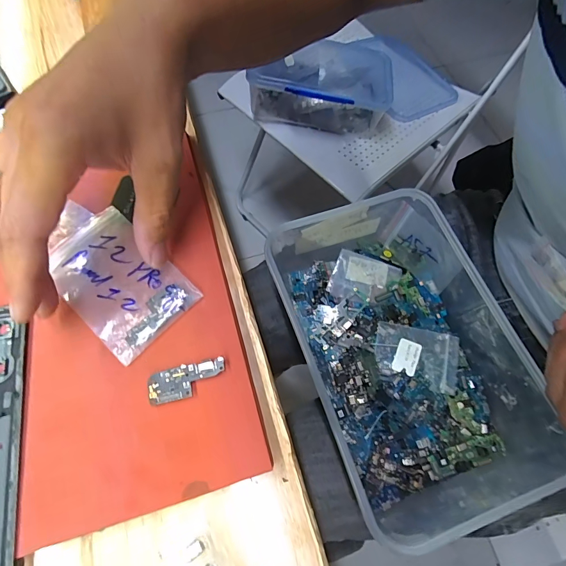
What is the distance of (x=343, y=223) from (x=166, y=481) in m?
0.25

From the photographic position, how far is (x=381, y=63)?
2.114ft

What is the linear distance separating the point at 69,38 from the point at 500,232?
18.08 inches

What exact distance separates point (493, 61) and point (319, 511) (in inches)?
60.11

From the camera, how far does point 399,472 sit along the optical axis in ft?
0.98

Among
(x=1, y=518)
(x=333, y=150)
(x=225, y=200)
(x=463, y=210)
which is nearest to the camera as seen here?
(x=1, y=518)

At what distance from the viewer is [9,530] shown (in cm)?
17.0

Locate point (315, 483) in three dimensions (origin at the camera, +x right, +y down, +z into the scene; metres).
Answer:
(0.027, 0.169, 0.303)

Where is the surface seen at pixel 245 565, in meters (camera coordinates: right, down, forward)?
(-0.018, 0.136, 0.173)

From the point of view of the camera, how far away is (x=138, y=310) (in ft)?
0.71

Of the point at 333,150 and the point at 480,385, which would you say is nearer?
the point at 480,385

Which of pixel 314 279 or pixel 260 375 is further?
pixel 314 279

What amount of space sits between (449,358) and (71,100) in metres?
0.34

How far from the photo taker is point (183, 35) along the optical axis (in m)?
0.19

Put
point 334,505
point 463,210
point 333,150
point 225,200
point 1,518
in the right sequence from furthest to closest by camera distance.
1. point 225,200
2. point 333,150
3. point 463,210
4. point 334,505
5. point 1,518

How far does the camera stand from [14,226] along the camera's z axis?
0.15 meters

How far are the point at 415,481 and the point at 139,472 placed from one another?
0.23 m

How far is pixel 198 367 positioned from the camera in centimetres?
20.5

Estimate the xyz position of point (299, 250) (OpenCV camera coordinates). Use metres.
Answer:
(0.016, -0.032, 0.358)

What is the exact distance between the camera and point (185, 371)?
204 millimetres

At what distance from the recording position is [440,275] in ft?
1.09

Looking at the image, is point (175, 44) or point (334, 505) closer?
point (175, 44)

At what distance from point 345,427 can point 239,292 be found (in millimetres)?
165
